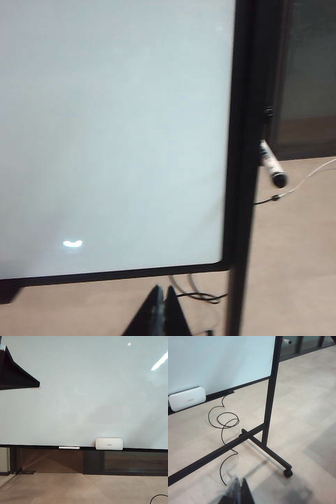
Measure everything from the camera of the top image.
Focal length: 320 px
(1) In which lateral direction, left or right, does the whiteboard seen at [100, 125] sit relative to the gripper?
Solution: left
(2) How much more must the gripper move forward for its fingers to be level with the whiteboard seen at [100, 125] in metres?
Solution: 0.248
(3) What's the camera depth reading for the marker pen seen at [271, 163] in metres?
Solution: 0.345
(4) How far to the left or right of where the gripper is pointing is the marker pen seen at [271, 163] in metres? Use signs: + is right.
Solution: 0.089
